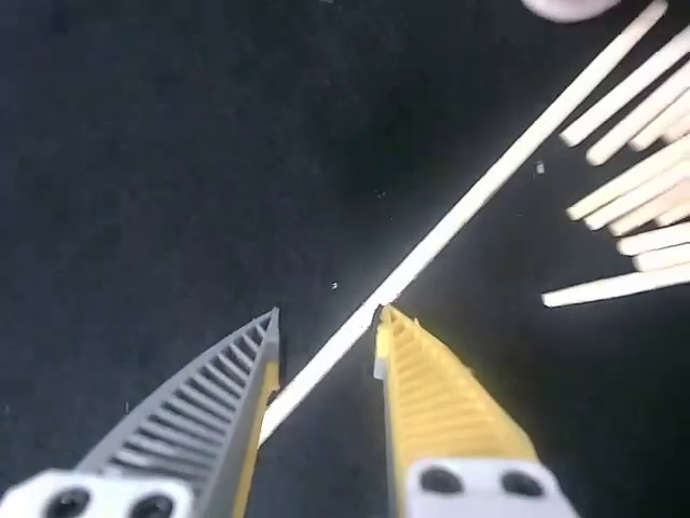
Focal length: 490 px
- straight-line distance pixel x=636, y=339 to pixel x=340, y=389 (m): 0.100
- depth at pixel x=340, y=389 (m): 0.181
- 3D dist pixel x=366, y=201 to pixel x=79, y=399 (m): 0.144
- line length pixel x=259, y=452 to pixel x=311, y=175 (m): 0.109
- which farther pixel x=636, y=339 vs pixel x=79, y=399: pixel x=79, y=399
- further back: pixel x=366, y=201 or pixel x=259, y=452: pixel x=259, y=452
- distance from camera to pixel x=311, y=175 (m): 0.169
